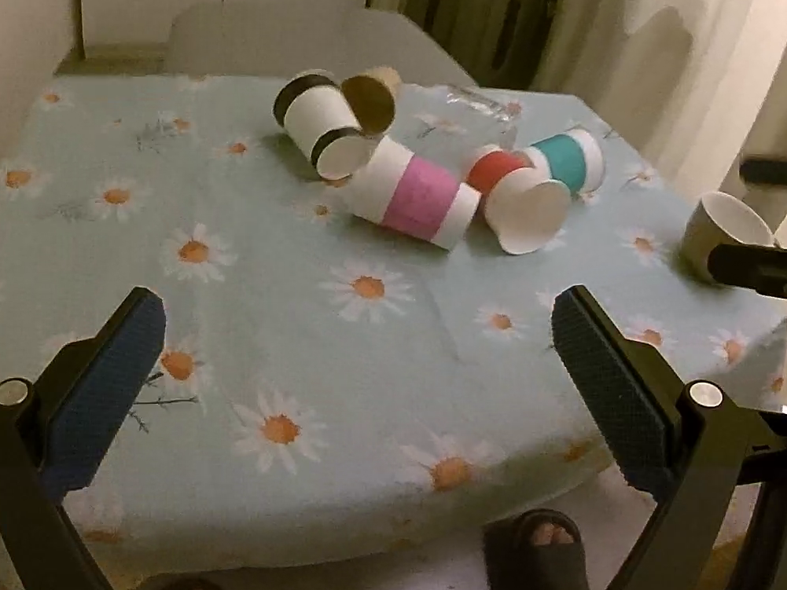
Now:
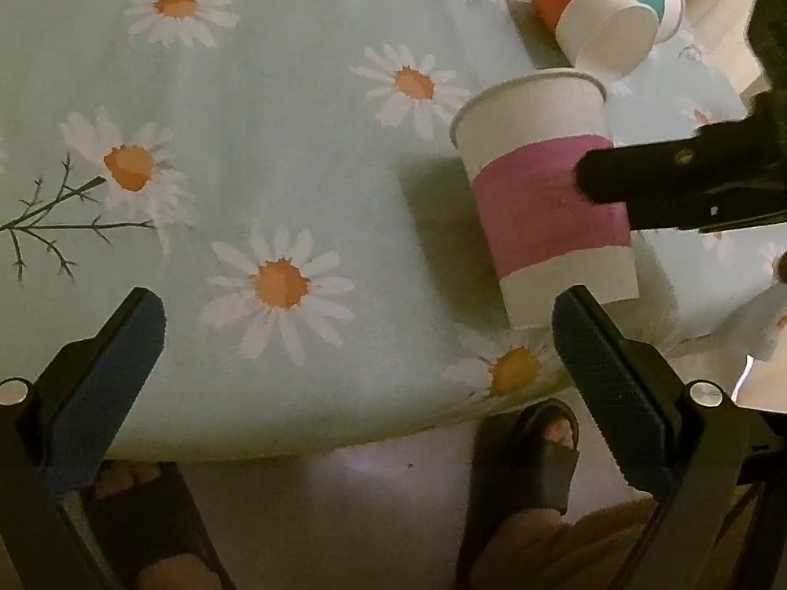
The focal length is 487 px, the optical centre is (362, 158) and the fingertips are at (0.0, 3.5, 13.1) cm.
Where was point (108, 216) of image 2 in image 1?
[167, 395]
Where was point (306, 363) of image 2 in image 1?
[299, 473]
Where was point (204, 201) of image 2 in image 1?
[226, 381]
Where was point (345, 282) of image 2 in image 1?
[322, 425]
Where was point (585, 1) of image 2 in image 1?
[502, 188]
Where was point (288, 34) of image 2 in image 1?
[274, 264]
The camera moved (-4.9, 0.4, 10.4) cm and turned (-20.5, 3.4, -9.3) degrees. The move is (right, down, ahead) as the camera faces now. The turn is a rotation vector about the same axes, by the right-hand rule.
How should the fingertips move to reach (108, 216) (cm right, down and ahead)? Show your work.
Match in image 1: (167, 395)
Lens distortion: too large to triangulate
Estimated depth ≈ 16.2 cm
Right of the camera ≈ -9.4 cm
Down from the camera ≈ 2.2 cm
Offset = (right, down, depth) − fingertips = (-9.4, 2.2, 16.2) − (0.0, 3.5, 13.1) = (-9.4, -1.3, 3.1) cm
Between the fingers? no
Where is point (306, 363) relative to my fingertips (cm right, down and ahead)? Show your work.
Match in image 1: (299, 473)
Lens distortion: too large to triangulate
Estimated depth ≈ 15.7 cm
Right of the camera ≈ -1.9 cm
Down from the camera ≈ 7.1 cm
Offset = (right, down, depth) − fingertips = (-1.9, 7.1, 15.7) − (0.0, 3.5, 13.1) = (-1.9, 3.6, 2.6) cm
Between the fingers? no
